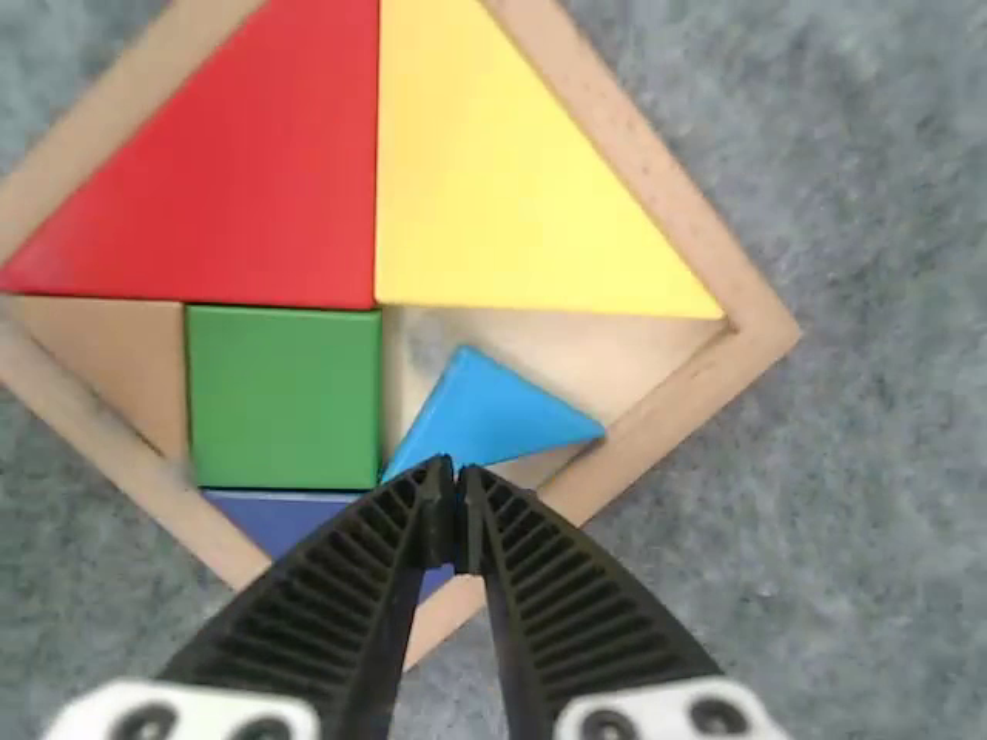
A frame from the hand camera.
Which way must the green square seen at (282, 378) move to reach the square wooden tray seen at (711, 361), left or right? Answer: Right.
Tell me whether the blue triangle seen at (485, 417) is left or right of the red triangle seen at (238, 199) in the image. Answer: Right.
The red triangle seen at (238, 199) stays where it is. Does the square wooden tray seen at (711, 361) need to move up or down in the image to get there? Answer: Up.
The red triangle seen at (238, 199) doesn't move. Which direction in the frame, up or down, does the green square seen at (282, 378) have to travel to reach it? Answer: Up.
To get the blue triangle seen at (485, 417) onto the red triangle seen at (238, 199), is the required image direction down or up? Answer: Up.
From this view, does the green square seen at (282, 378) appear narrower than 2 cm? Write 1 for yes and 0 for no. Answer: 0
